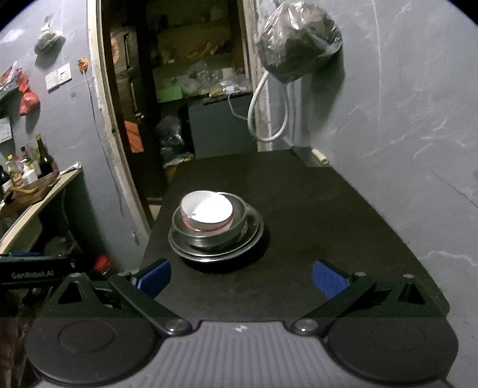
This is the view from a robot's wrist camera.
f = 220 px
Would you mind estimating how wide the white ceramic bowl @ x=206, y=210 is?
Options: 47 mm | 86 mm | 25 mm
86 mm
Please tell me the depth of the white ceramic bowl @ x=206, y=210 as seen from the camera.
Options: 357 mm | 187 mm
357 mm
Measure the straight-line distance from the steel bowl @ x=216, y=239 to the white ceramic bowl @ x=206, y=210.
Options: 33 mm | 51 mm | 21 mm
51 mm
